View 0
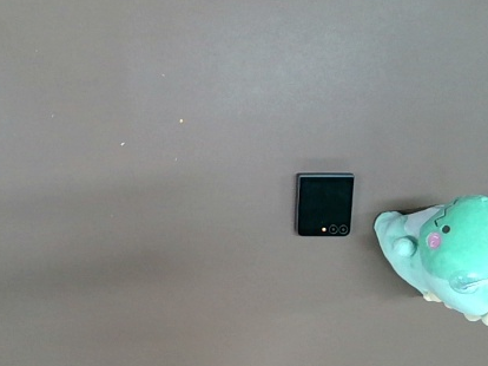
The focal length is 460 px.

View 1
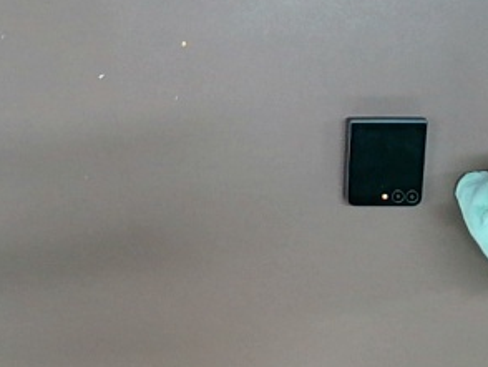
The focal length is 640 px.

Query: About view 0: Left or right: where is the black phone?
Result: right
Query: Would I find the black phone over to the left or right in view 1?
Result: right
